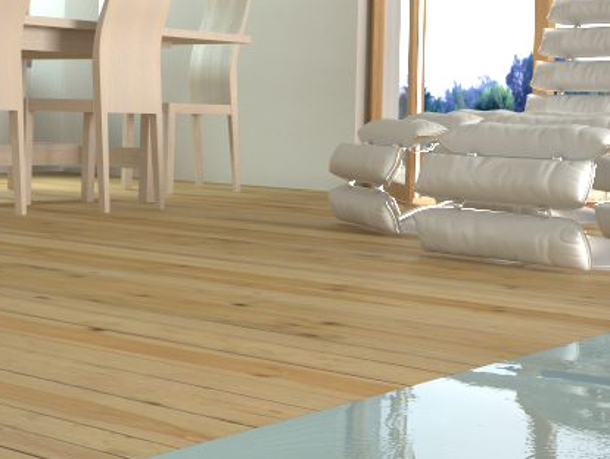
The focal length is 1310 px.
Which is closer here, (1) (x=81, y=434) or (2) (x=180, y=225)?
(1) (x=81, y=434)

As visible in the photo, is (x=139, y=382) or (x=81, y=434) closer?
(x=81, y=434)

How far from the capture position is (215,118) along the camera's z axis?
736cm

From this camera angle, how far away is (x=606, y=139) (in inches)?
141

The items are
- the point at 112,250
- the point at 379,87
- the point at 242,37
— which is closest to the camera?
the point at 112,250

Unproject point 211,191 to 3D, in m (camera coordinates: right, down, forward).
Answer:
(-0.47, -0.19, 6.61)

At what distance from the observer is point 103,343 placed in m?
2.29

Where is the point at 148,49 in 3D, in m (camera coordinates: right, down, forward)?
(-0.64, -0.73, 5.24)

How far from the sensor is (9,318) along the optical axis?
251cm

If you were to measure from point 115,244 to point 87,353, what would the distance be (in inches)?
68.8

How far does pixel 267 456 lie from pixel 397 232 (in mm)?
2869

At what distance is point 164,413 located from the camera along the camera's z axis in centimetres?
178

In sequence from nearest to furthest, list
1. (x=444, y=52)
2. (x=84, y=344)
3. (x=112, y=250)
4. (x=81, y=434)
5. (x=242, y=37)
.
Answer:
(x=81, y=434), (x=84, y=344), (x=112, y=250), (x=242, y=37), (x=444, y=52)

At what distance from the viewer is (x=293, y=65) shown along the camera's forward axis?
23.0 feet

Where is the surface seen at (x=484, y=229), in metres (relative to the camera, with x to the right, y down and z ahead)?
(0.49, 0.00, 3.68)

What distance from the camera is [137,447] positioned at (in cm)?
160

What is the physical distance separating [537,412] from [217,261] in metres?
1.76

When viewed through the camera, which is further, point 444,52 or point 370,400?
point 444,52

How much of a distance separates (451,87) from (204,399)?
23.4 metres

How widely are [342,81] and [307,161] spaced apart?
0.48 metres

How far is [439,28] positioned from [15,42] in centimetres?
2039

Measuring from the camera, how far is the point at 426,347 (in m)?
2.37

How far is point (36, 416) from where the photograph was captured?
1.74 m
